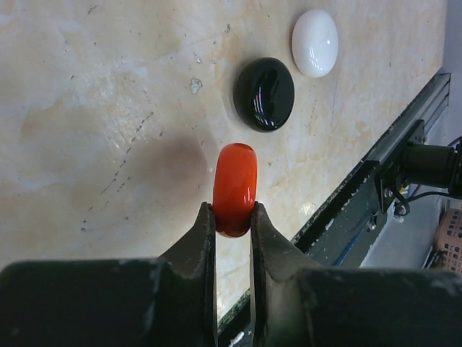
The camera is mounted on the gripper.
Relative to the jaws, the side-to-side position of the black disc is 1.6 centimeters right.
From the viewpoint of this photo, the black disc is 17.5 centimeters away.
